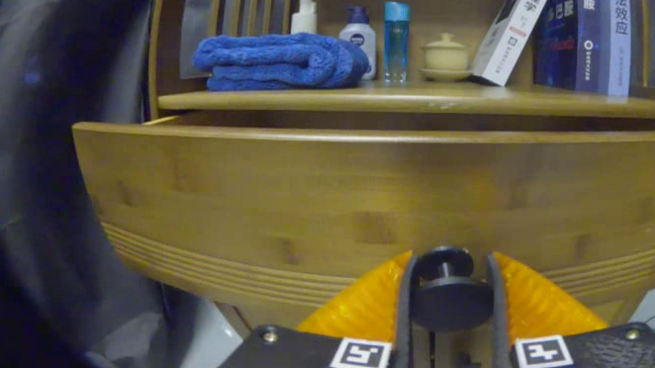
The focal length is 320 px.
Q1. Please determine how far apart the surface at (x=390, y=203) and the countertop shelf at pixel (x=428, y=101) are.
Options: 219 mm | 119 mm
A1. 119 mm

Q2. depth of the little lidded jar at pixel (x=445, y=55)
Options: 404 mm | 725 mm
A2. 404 mm

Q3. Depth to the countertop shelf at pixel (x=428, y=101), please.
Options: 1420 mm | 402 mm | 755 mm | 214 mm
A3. 214 mm

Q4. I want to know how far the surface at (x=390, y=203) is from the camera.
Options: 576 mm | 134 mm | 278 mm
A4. 134 mm

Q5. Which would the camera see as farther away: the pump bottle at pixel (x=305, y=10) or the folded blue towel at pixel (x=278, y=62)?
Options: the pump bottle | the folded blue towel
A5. the pump bottle

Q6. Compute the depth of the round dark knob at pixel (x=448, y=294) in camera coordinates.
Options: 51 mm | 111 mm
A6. 111 mm

